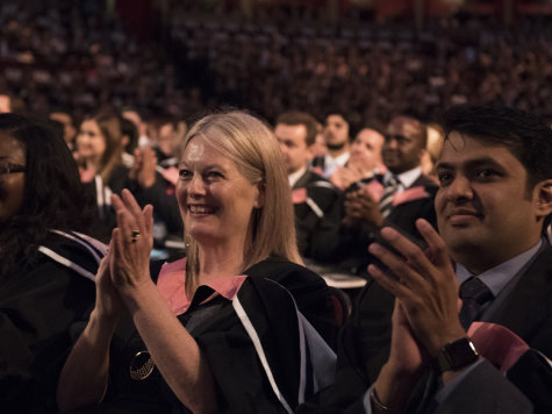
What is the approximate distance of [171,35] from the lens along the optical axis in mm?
29061

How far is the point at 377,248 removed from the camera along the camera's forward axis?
160 cm

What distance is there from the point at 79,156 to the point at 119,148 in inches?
16.2

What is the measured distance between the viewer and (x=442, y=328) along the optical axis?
1.70 m

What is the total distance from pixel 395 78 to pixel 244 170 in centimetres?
2324

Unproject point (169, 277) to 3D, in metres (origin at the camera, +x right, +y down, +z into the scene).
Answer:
(-0.33, 0.22, 2.75)

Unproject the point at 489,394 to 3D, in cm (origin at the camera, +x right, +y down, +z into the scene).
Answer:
(40, 35, 167)

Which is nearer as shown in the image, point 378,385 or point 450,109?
point 378,385

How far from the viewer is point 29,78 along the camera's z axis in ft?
65.3

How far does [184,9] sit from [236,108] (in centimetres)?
2923

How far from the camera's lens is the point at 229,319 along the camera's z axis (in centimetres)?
234

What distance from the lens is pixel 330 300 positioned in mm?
2493

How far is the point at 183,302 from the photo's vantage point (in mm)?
2616

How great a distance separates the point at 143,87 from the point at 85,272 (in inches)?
801

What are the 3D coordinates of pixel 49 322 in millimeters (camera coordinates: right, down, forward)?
(-679, 347, 2659)

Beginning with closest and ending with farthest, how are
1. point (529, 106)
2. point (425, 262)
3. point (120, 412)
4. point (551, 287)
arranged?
1. point (425, 262)
2. point (551, 287)
3. point (120, 412)
4. point (529, 106)

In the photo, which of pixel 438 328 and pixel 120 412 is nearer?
pixel 438 328

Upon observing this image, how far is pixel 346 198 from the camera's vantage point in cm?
520

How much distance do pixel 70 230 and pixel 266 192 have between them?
702 mm

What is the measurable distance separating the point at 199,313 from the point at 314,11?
33.7m

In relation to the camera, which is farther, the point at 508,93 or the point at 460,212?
the point at 508,93

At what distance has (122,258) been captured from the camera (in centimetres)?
207

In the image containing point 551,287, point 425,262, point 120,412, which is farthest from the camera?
point 120,412
